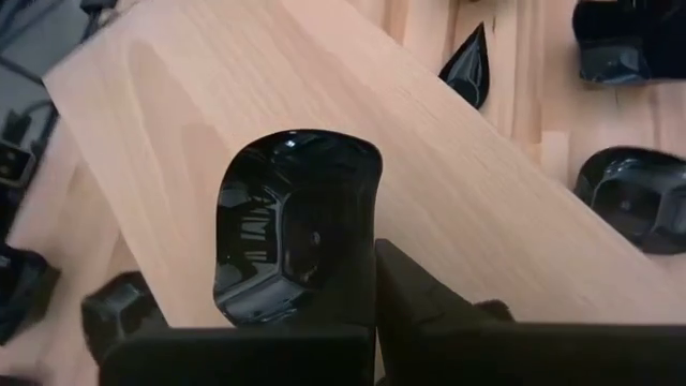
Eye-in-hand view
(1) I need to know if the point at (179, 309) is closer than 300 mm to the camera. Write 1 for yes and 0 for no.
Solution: 1
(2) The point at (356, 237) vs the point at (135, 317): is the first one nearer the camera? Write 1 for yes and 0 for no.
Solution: 1
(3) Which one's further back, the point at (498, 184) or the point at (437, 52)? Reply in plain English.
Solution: The point at (437, 52) is the more distant one.
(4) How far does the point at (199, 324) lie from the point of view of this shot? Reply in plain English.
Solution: Maybe 177 mm.
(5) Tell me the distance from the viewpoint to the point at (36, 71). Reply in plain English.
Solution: That's 456 mm.
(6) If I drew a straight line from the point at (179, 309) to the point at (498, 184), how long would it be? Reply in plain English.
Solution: It comes to 174 mm.
